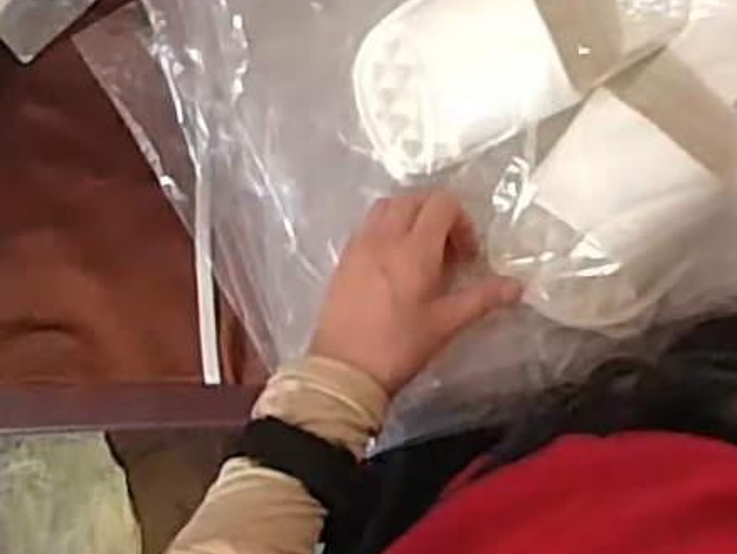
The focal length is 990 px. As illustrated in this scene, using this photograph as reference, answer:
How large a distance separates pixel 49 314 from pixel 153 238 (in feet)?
0.256

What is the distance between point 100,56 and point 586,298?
1.053 feet

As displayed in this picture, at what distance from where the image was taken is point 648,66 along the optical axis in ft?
1.851

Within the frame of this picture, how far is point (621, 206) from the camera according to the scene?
54.1 centimetres

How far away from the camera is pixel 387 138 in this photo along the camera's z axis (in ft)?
1.930

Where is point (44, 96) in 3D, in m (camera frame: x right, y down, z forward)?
(-0.195, -0.110, 0.595)

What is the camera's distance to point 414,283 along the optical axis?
0.519 m

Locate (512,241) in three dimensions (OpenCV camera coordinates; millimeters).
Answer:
(83, -22, 575)

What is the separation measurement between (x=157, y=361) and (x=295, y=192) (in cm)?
13.2

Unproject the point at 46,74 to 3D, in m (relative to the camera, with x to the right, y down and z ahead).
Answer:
(-0.193, -0.122, 0.592)

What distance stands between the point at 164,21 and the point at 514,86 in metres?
0.205

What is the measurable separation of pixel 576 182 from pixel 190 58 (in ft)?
0.773

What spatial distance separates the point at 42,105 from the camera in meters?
0.596

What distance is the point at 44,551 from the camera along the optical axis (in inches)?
48.26

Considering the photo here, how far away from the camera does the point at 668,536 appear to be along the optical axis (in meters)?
0.366

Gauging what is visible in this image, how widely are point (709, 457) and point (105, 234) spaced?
373 mm

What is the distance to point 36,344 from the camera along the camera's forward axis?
2.032ft

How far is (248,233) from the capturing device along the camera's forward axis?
599 mm
